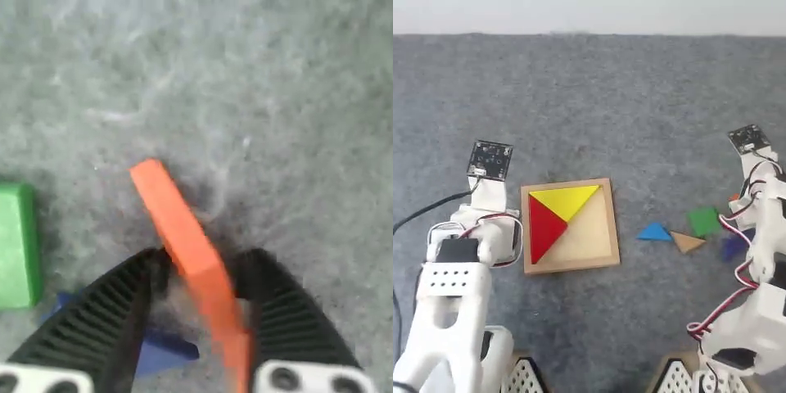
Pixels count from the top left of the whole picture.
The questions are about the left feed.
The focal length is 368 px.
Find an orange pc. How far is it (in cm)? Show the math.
Location: (175, 214)
Opposite edges: (187, 281), (223, 263)
Size in pixels = sqrt((223 - 187)^2 + (281 - 263)^2) = 40 px
Actual size ≈ 1.2 cm
Distance from the camera = focal length * actual size / size in pixels = 368 * 1.2 / 40 = 11.0 cm
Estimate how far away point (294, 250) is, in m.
0.123
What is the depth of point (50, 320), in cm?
8.8
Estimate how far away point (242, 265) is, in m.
0.119
